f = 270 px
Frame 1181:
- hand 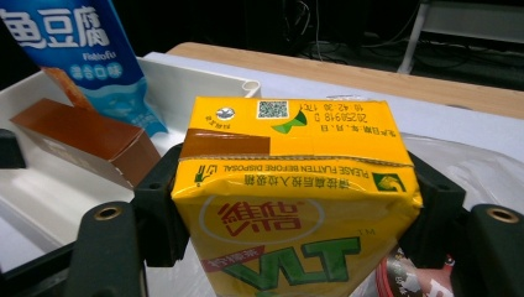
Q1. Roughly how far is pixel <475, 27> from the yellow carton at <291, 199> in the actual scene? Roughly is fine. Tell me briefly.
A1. Around 1.67 m, point to point.

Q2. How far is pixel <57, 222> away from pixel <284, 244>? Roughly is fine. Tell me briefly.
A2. About 0.29 m, straight-line.

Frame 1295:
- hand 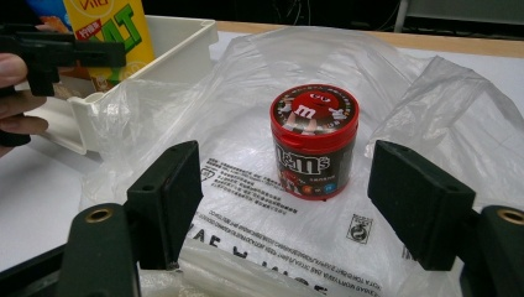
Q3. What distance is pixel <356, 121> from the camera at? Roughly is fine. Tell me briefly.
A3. 0.18 m from the camera.

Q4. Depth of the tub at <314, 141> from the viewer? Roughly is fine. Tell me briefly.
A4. Estimated at 0.18 m.

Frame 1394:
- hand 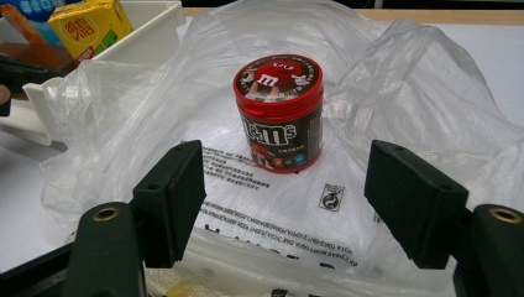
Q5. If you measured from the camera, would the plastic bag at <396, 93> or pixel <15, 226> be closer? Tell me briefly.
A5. Should be the plastic bag at <396, 93>.

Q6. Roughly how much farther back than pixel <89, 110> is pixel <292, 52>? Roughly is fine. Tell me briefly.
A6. The gap is 0.04 m.

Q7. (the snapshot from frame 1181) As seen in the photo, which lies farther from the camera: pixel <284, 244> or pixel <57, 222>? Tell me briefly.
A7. Pixel <57, 222> is the more distant one.

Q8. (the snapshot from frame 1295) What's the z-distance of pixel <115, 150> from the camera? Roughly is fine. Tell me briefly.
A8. Depth: 0.23 m.

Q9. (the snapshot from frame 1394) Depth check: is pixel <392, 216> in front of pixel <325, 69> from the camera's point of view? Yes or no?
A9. Yes

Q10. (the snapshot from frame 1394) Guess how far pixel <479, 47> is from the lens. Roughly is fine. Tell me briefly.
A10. It's 0.30 m away.

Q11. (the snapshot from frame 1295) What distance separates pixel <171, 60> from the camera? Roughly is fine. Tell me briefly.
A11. 0.29 m.

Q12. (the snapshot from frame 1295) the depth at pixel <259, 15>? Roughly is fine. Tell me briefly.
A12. The depth is 1.53 m.

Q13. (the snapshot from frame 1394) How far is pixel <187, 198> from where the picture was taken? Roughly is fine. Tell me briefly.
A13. Depth: 0.08 m.

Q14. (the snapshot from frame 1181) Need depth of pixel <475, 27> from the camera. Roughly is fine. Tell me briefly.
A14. Depth: 1.26 m.

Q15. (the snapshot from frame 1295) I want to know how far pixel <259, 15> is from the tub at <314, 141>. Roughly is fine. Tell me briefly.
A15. Straight line: 1.55 m.

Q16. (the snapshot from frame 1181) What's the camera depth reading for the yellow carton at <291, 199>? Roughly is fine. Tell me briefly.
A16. Somewhere near 0.07 m.

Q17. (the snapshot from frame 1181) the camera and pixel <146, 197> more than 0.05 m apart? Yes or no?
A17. Yes

